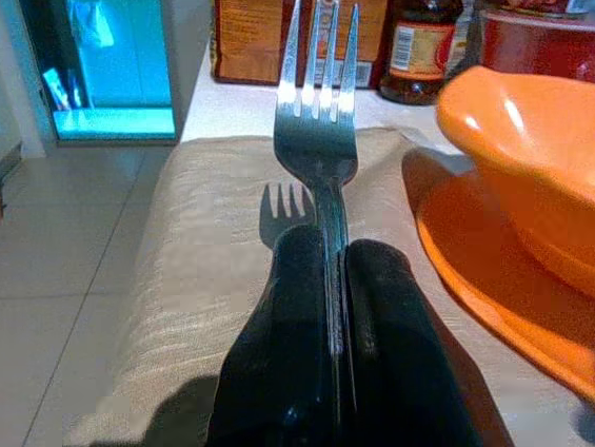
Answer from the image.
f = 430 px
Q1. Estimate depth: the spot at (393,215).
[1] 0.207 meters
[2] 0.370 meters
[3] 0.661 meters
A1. [1]

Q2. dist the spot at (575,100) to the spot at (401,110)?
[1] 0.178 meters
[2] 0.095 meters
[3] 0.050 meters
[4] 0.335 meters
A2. [1]

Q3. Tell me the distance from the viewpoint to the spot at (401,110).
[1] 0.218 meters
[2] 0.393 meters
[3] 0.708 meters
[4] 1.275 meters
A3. [2]

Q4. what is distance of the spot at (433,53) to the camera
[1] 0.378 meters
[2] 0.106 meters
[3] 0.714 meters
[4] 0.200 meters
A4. [1]

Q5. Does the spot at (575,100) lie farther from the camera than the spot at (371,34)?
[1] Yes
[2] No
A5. [2]

